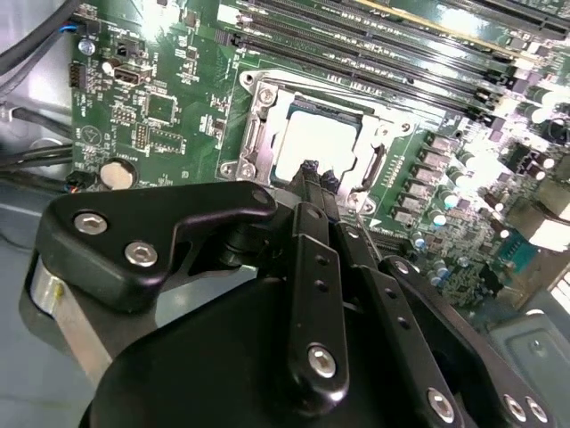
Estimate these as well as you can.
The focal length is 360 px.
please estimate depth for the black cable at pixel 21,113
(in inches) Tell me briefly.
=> In camera coordinates, the black cable at pixel 21,113 has a depth of 8.7 in.
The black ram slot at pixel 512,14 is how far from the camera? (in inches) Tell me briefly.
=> The distance from the camera to the black ram slot at pixel 512,14 is 6.8 in.
